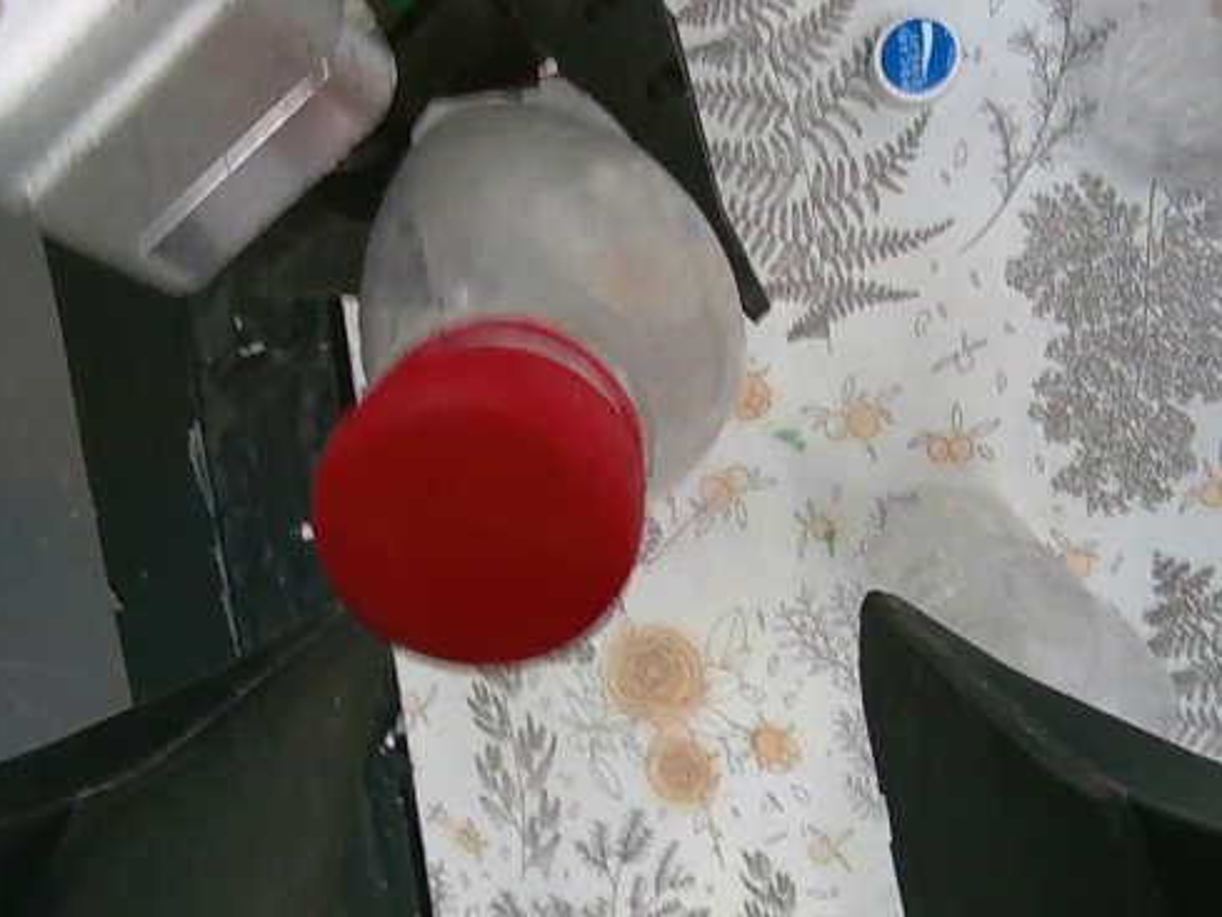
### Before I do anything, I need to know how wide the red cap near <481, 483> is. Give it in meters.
0.04 m.

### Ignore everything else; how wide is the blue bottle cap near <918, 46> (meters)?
0.03 m.

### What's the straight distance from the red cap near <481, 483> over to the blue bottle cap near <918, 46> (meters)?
0.30 m.

